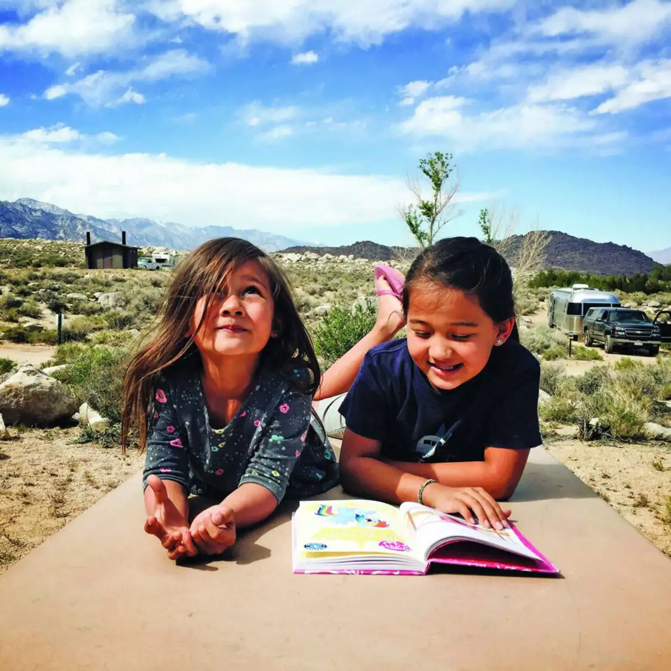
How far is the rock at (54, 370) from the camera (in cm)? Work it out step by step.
Edges: (42, 372), (67, 365)
Real size: about 36.5 cm
Size in the image = sqrt((67 - 42)^2 + (372 - 365)^2) = 26 px
Focal length: about 620 px
Distance = focal length * real size / size in the image = 620 * 36.5 / 26 = 870.4 cm
